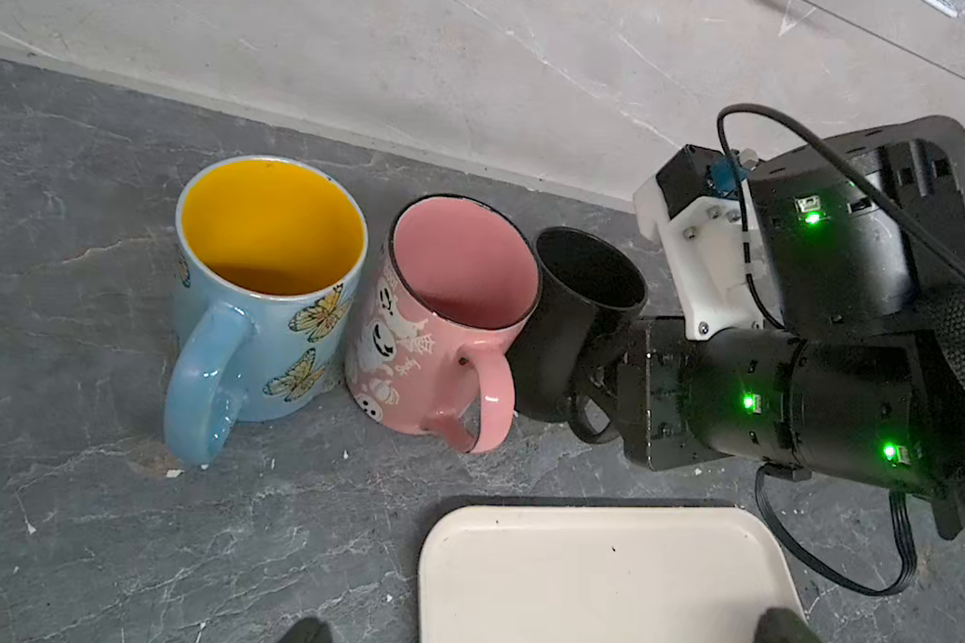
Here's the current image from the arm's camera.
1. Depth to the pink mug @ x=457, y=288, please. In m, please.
0.389 m.
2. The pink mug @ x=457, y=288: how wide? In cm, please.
I'd say 7.6 cm.
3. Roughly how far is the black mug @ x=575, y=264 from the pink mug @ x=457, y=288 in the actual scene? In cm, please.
roughly 8.1 cm
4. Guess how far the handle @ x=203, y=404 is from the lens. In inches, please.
About 10.3 in from the camera.
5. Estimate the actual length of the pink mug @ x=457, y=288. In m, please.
It measures roughly 0.134 m.
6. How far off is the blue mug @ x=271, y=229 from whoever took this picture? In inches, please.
I'd say 13.3 in.
